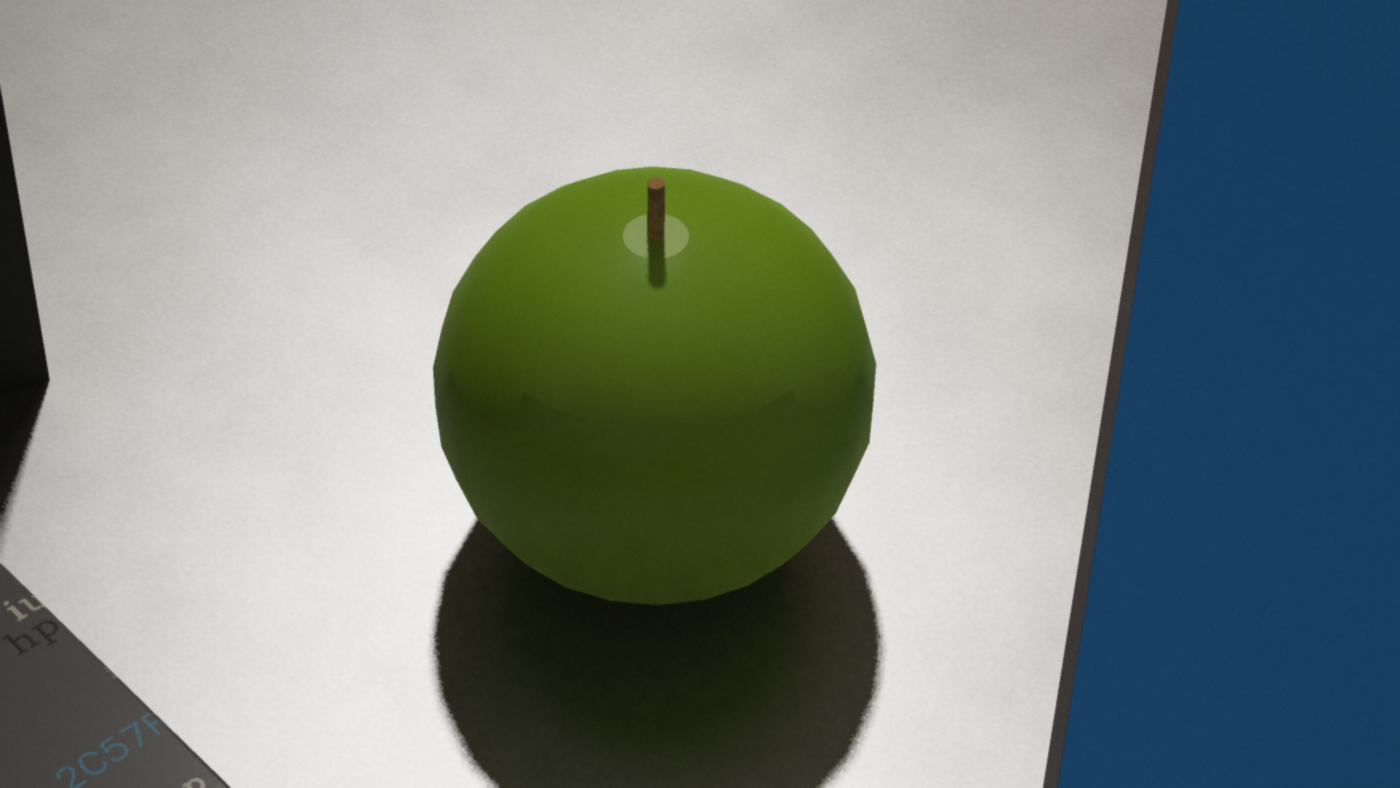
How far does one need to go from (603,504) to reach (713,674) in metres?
0.041

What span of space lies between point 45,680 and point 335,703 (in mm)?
88

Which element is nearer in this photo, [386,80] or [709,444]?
[709,444]

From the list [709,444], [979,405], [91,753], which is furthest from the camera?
[979,405]

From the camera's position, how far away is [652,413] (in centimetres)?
49.3

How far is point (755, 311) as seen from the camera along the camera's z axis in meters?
0.499

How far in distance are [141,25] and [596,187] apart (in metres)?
0.146

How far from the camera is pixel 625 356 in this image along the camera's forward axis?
0.494m

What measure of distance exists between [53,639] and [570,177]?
7.23 inches

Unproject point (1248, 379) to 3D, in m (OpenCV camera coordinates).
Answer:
(0.267, -0.007, 1.715)

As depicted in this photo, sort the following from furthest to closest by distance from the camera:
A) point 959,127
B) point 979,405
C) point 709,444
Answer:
point 959,127, point 979,405, point 709,444

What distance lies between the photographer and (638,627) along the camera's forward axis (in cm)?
53.2

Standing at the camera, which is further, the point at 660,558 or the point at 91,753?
the point at 660,558

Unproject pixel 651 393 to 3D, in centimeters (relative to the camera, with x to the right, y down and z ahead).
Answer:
(-0.7, 0.0, 49.3)

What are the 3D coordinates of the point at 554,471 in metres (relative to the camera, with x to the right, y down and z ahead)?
(-0.021, 0.011, 0.498)

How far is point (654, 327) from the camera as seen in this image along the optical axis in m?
0.495

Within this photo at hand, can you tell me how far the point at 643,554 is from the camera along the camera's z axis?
1.652 feet

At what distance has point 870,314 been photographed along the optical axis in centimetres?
58.0

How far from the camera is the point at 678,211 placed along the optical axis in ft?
1.666

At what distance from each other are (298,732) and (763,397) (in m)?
0.086

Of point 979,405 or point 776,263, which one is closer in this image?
point 776,263

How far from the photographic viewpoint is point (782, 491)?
1.651 ft

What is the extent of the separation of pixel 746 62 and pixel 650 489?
0.148 metres
